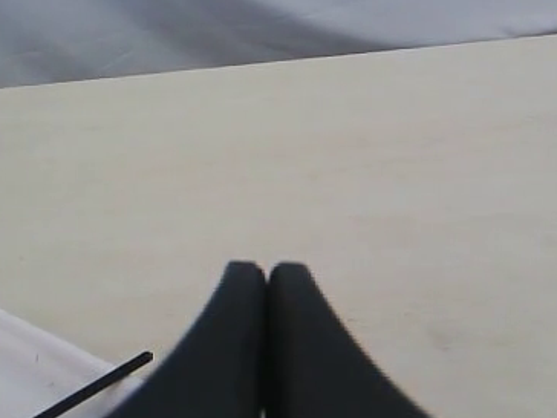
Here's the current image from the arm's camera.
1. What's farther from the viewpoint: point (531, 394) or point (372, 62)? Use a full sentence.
Depth comparison of point (531, 394) and point (372, 62): the farther is point (372, 62).
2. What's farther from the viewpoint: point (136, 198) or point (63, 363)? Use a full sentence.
Depth comparison of point (136, 198) and point (63, 363): the farther is point (136, 198).
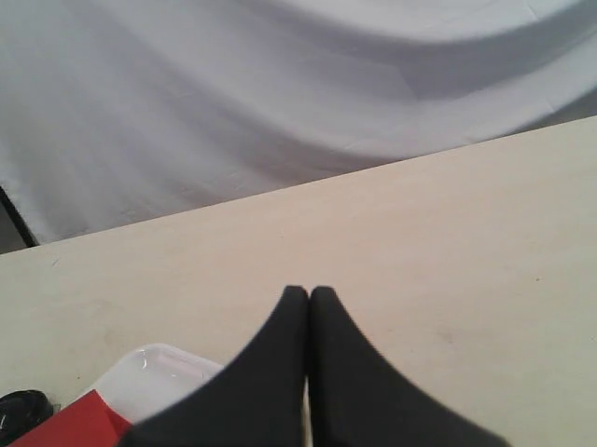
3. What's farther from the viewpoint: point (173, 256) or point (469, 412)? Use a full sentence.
Depth comparison of point (173, 256) and point (469, 412): the farther is point (173, 256).
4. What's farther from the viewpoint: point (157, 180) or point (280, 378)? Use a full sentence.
Depth comparison of point (157, 180) and point (280, 378): the farther is point (157, 180).
